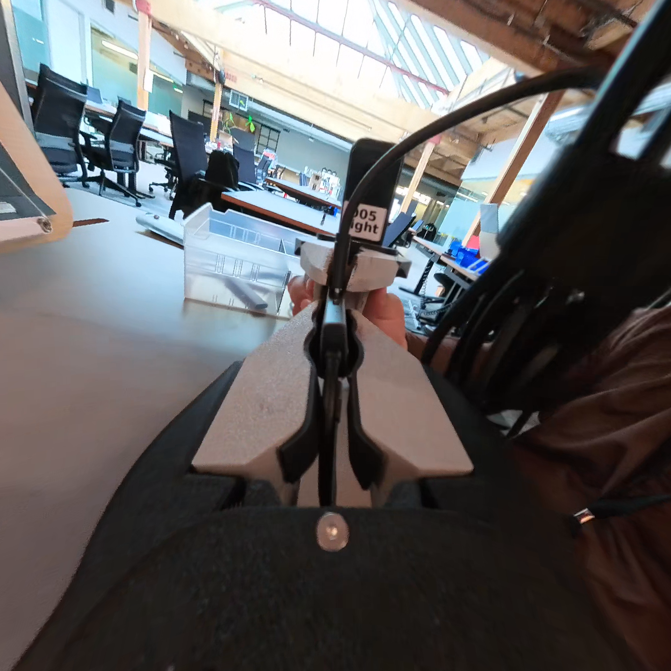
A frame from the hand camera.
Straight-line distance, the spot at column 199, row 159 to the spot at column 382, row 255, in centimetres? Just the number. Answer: 244.7
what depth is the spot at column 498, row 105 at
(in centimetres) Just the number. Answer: 9.8
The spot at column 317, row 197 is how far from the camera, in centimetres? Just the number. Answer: 266.1
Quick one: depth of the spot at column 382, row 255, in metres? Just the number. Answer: 0.185
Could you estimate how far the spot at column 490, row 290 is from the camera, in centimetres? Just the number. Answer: 10.5
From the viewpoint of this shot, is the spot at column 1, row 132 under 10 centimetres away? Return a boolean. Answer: False
